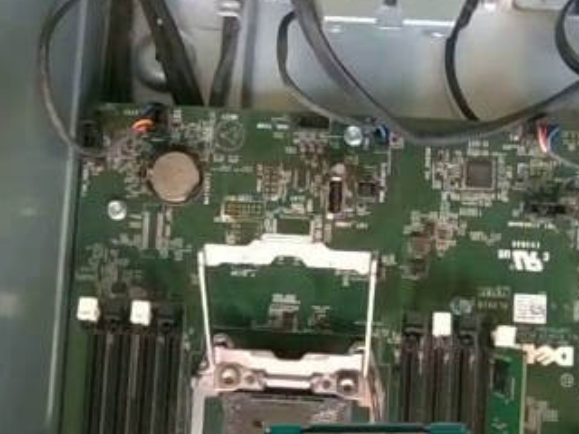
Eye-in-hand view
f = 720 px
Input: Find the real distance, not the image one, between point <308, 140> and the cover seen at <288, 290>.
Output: about 61 mm
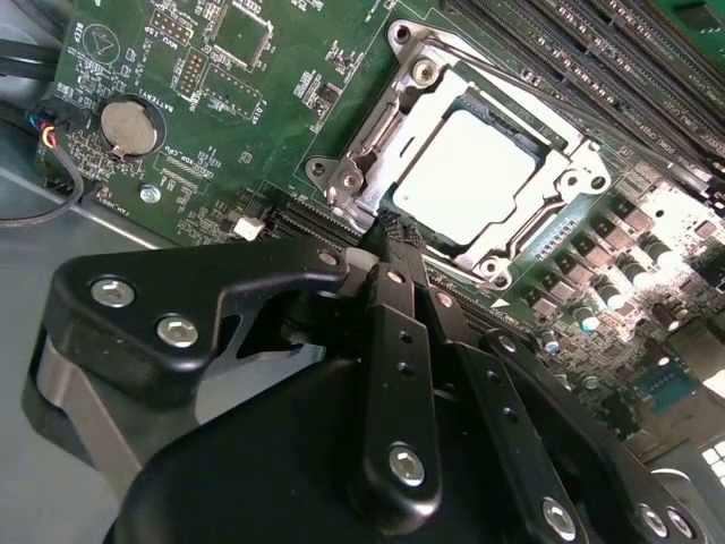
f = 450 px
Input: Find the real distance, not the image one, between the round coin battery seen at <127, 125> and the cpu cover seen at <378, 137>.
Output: about 91 mm
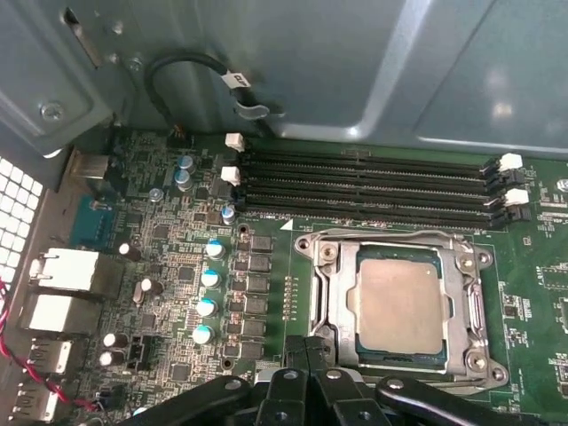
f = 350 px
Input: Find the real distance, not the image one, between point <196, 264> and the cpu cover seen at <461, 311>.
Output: about 132 mm
